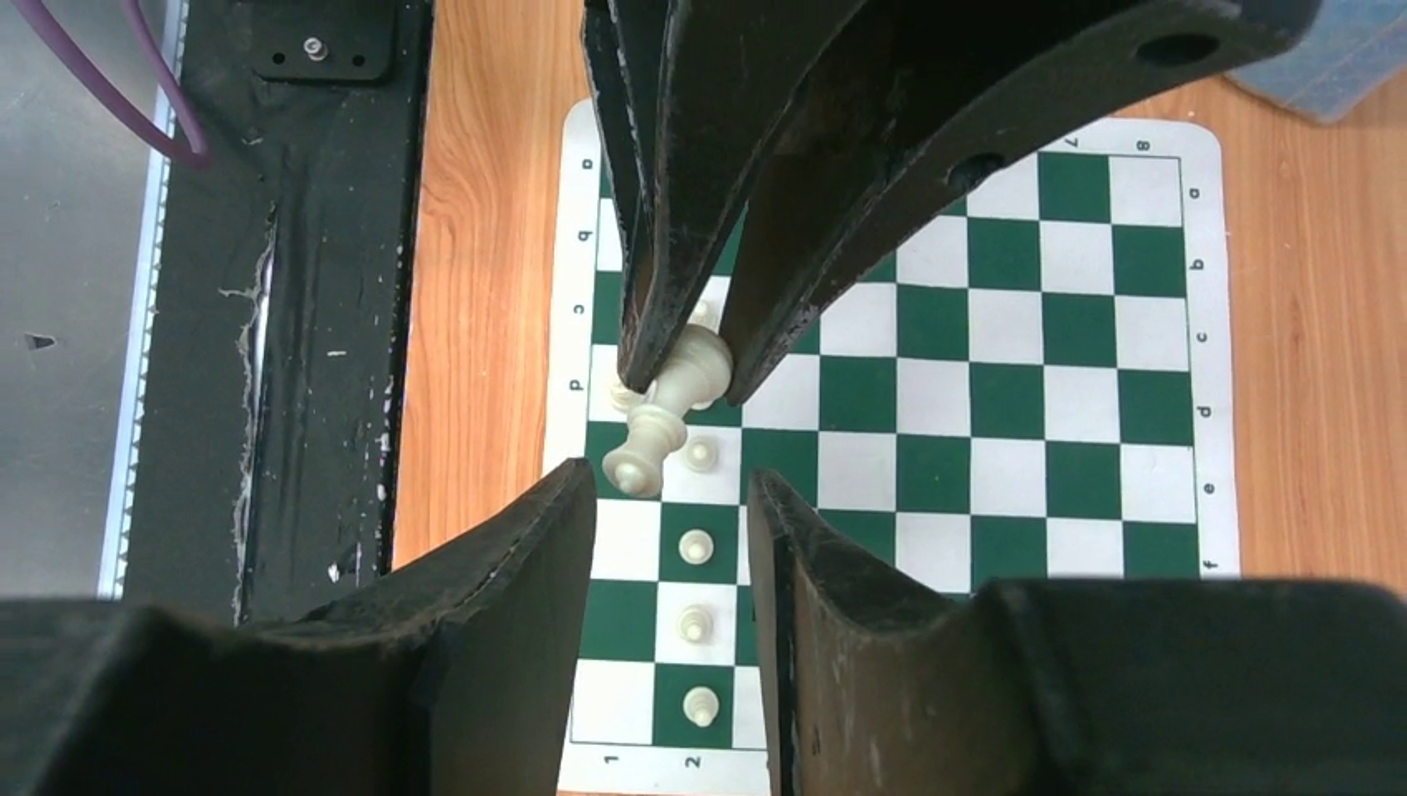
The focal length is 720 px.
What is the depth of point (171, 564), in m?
0.330
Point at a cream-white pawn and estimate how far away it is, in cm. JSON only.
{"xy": [696, 373], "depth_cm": 15.0}
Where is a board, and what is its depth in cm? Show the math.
Location: (989, 415)
Edges: (545, 447), (1231, 447)
Size in the image = 1231 − 545 = 686 px
True size ≈ 33.5 cm
Depth = focal length × true size ÷ size in the image = 720 × 33.5 ÷ 686 = 35.2 cm
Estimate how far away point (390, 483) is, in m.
0.343
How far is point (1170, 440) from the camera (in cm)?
34.6
